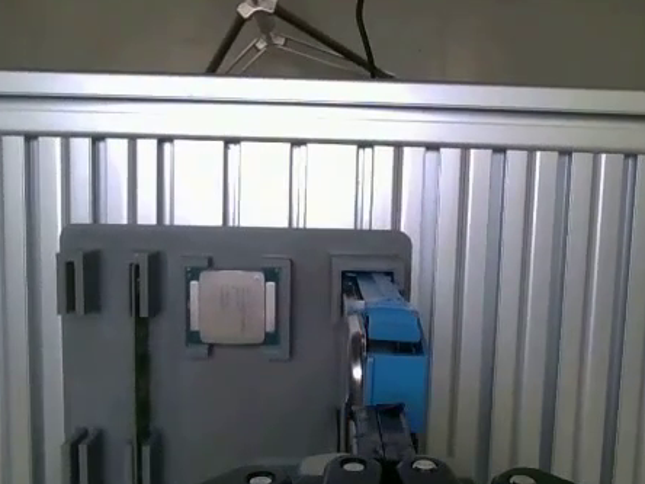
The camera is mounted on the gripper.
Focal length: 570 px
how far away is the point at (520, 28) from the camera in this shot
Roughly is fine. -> It's 110 centimeters away.
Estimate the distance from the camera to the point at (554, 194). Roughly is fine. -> About 34 centimeters from the camera.
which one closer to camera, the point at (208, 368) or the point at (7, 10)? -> The point at (208, 368) is the nearer one.
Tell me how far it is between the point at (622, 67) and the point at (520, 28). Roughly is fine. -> Just about 22 centimeters.
